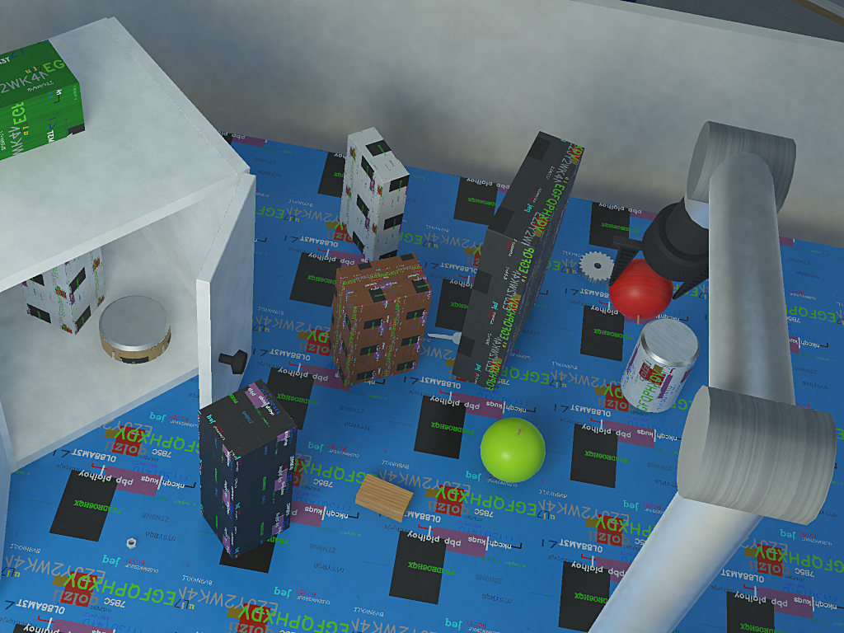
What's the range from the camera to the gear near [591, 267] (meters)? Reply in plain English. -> 1.76 m.
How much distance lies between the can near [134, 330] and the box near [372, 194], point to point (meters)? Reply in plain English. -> Around 0.34 m, point to point.
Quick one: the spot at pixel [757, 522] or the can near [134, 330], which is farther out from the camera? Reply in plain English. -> I think the can near [134, 330].
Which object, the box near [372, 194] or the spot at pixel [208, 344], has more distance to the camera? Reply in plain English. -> The farther one is the box near [372, 194].
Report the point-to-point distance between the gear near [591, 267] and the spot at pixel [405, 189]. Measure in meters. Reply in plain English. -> 0.30 m or so.
